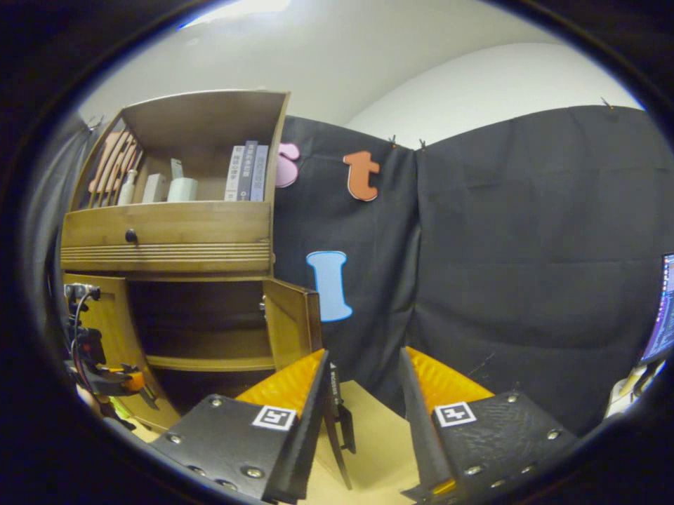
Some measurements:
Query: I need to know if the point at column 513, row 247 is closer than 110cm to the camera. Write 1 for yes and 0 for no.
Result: 1
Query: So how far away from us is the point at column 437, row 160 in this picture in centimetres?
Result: 102.6cm
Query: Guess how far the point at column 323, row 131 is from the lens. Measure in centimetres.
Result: 103.0cm
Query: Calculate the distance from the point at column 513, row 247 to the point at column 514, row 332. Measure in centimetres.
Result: 34.1cm
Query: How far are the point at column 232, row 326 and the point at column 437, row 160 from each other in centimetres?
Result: 127.0cm
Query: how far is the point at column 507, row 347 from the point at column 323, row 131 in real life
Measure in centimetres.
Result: 137.0cm
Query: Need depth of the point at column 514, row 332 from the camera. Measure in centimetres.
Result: 55.0cm
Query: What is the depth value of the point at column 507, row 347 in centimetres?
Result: 55.7cm
